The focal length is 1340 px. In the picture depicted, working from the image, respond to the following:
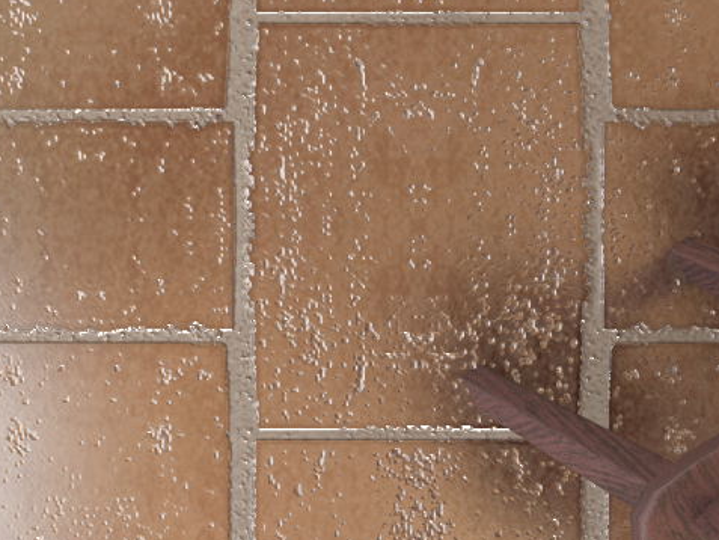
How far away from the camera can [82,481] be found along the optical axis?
165 centimetres

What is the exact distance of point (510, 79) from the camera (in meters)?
1.68

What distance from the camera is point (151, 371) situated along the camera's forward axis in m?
1.65

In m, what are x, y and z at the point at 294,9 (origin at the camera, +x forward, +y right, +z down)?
(1.67, -0.08, -0.32)

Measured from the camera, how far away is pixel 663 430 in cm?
168

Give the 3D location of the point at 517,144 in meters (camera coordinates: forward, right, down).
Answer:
(1.68, 0.20, -0.16)

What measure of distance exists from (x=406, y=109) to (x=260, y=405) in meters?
0.41

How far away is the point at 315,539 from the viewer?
166cm

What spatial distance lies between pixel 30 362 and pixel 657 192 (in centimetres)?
81

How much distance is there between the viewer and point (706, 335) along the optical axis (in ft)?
5.53

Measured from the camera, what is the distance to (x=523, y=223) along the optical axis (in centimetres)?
168

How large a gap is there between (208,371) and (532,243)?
434 millimetres

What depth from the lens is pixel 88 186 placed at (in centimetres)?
165

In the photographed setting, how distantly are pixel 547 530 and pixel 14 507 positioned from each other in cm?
67

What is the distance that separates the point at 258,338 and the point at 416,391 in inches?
8.2

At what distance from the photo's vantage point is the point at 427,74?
5.49 ft

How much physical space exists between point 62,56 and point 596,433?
0.83 m

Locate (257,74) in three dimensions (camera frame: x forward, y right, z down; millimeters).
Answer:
(1664, -128, -243)
